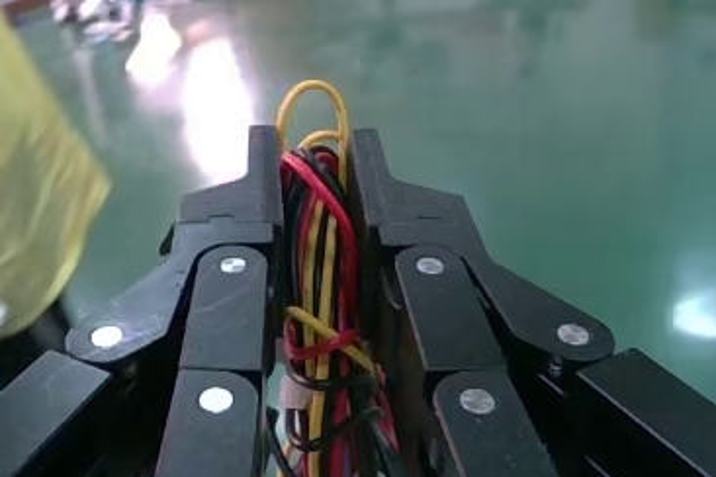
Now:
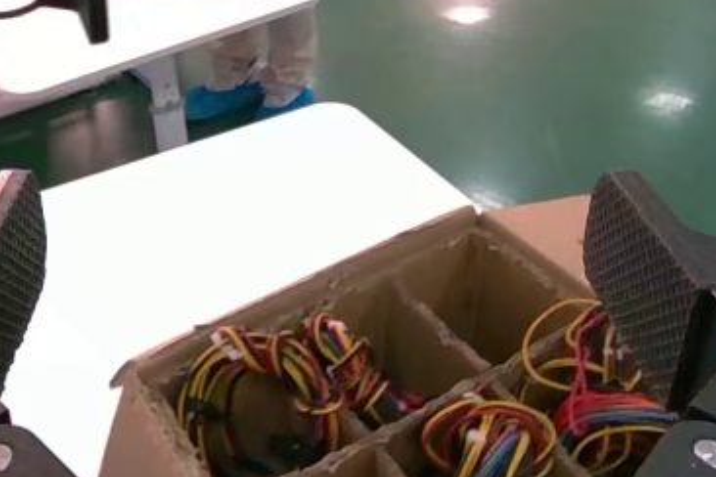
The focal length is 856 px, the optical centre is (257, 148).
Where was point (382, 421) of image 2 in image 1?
out of view
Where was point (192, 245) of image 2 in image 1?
out of view
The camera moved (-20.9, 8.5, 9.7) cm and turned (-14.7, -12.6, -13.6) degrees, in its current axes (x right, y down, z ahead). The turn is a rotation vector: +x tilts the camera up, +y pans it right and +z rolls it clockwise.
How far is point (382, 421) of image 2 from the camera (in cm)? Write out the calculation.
Match in image 1: out of view, so can't triangulate
Depth by eye ~ 43.9 cm
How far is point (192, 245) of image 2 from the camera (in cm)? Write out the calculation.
Match in image 1: out of view, so can't triangulate
Depth by eye ~ 92.1 cm
